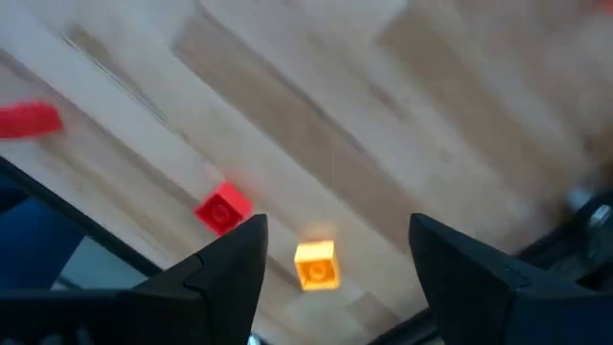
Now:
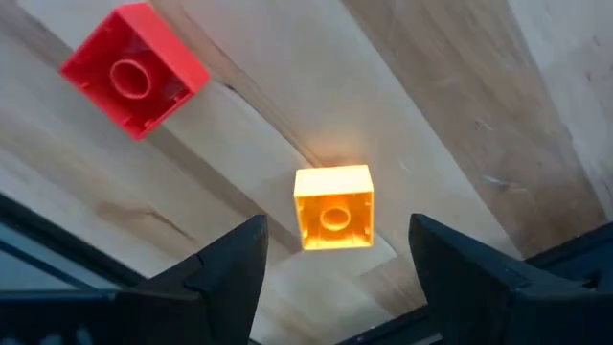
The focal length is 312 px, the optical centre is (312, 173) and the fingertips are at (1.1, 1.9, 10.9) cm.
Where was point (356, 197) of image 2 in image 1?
[326, 262]
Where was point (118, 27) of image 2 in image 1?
[216, 197]
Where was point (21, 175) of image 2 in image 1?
[163, 254]
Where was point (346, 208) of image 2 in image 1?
[322, 267]
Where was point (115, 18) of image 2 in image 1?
[216, 196]
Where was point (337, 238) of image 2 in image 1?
[320, 282]
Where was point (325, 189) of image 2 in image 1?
[311, 255]
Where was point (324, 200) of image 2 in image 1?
[311, 263]
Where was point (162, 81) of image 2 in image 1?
[232, 213]
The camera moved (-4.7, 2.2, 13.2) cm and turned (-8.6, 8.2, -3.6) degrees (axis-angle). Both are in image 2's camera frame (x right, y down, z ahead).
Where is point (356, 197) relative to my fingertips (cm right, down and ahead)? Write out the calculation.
In image 1: (326, 262)
Lens distortion: small
Without the rotation = (326, 262) rotated by (8.6, -8.2, 3.6) degrees = (277, 213)
Shift in x = 277 - 356 = -79 px
Pixels from centre = 277 - 312 = -35 px
Depth = (focal length * move right - pixels from centre * move ahead) / shift = (312 * (-4.7) - (-35) * 13.2) / (-79) = (-1466.4 - (-462)) / (-79) = -1004.4 / (-79) = 12.7 cm
Right of the camera = (x - centre x) * depth / focal length = (356 - 312) * 12.7 / 312 = 1.8 cm
Down from the camera = (y - centre y) * depth / focal length = (197 - 173) * 12.7 / 312 = 1.0 cm
Offset = (right, down, depth) - fingertips = (1.8, 1.0, 12.7) - (1.1, 1.9, 10.9) = (0.7, -0.9, 1.8) cm
Is that point where the fingertips would close? no
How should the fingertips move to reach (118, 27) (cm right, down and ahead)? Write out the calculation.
In image 1: (216, 197)
Lens distortion: small
Without the rotation = (216, 197) rotated by (8.6, -8.2, 3.6) degrees = (164, 142)
Shift in y = 142 - 27 = 115 px
Pixels from centre = 142 - 173 = -31 px
Depth = (focal length * move down - pixels from centre * move ahead) / shift = (312 * 2.2 - (-31) * 13.2) / 115 = (686.4 - (-409.2)) / 115 = 1095.6 / 115 = 9.5 cm
Right of the camera = (x - centre x) * depth / focal length = (118 - 312) * 9.5 / 312 = -5.9 cm
Down from the camera = (y - centre y) * depth / focal length = (27 - 173) * 9.5 / 312 = -4.4 cm
Offset = (right, down, depth) - fingertips = (-5.9, -4.4, 9.5) - (1.1, 1.9, 10.9) = (-7.0, -6.3, -1.4) cm
Is that point where the fingertips would close? no
